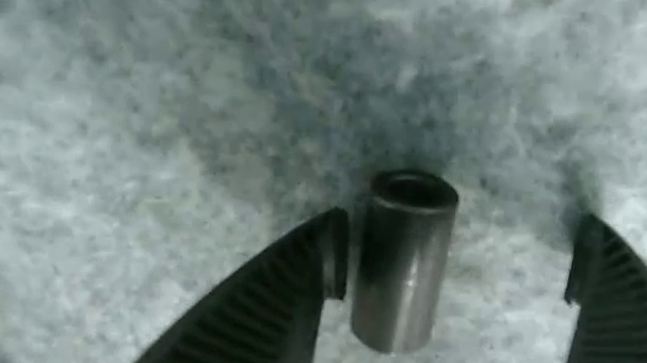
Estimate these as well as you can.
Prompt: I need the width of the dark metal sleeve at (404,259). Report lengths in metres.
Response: 0.018

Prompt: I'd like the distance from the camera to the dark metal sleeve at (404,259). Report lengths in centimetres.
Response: 11.3

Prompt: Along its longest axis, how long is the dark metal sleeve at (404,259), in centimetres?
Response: 4.0

